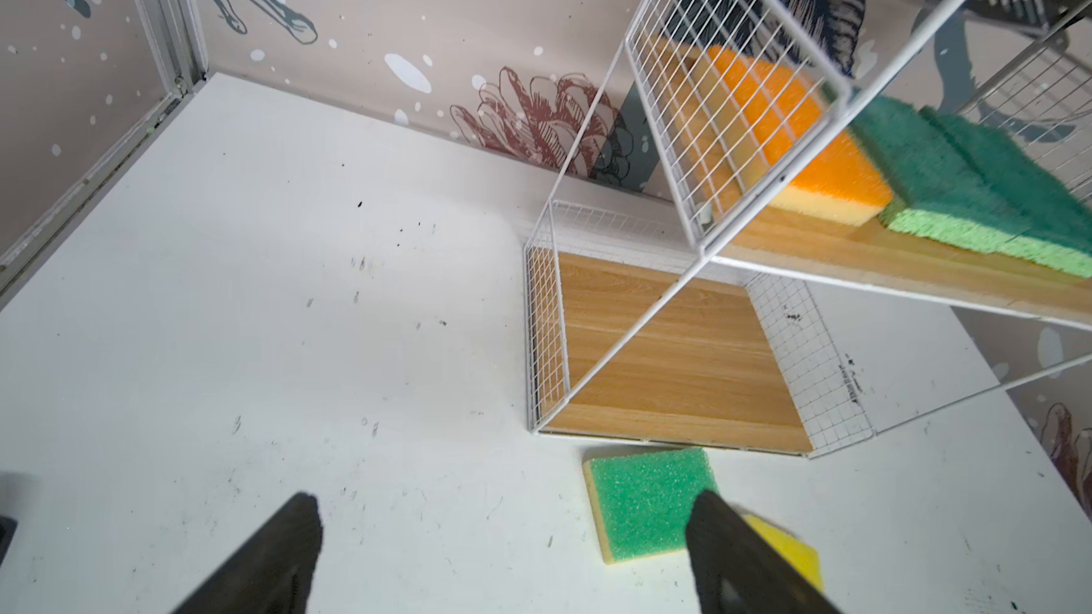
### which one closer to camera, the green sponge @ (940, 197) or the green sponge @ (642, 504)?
The nearer one is the green sponge @ (940, 197).

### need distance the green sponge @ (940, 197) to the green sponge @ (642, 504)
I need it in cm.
approx 27.4 centimeters

